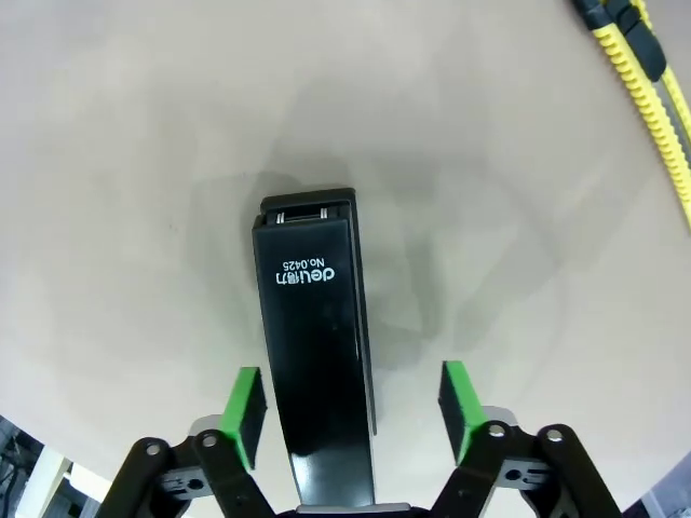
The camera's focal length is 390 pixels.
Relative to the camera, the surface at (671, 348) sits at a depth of 7 in.
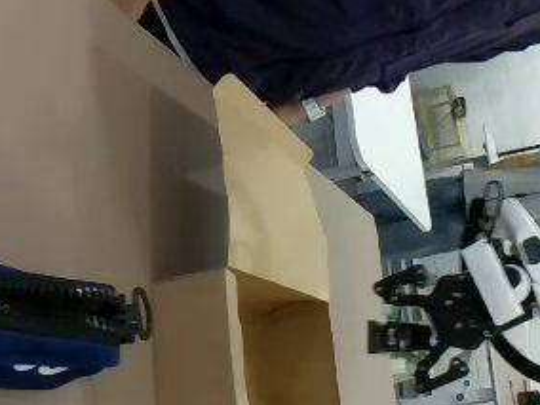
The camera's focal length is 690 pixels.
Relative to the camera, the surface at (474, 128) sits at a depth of 173 in.
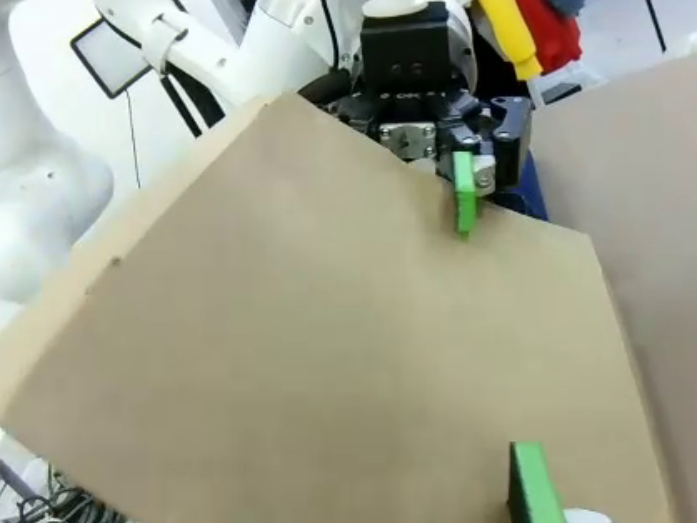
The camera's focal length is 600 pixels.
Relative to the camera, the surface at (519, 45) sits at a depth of 60 in.
